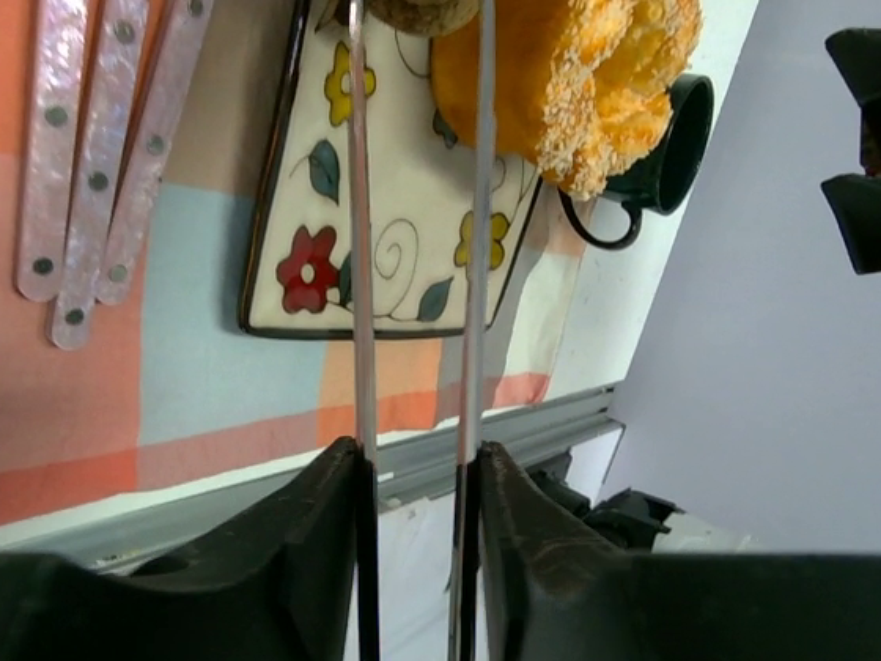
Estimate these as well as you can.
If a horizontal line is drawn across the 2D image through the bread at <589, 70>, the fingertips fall below it.
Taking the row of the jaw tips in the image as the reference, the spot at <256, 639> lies below it.
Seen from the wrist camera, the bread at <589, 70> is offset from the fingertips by 6 cm to the right.
